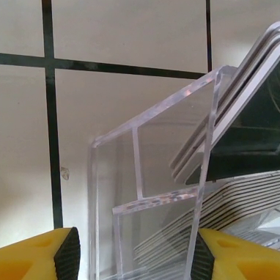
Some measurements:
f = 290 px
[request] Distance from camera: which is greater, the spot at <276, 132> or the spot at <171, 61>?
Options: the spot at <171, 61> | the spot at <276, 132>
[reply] the spot at <171, 61>
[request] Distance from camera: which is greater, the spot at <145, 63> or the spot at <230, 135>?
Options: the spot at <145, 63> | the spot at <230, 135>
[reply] the spot at <145, 63>
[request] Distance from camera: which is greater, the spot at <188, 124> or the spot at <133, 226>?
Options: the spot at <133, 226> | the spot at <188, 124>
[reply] the spot at <188, 124>
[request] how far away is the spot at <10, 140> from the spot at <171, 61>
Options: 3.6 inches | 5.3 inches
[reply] 3.6 inches
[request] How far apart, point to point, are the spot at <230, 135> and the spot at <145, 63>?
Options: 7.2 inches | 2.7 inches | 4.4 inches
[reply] 2.7 inches
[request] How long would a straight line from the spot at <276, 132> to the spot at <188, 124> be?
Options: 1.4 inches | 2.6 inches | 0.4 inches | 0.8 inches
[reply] 2.6 inches
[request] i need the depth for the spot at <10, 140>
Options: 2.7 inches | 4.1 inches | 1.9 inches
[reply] 4.1 inches
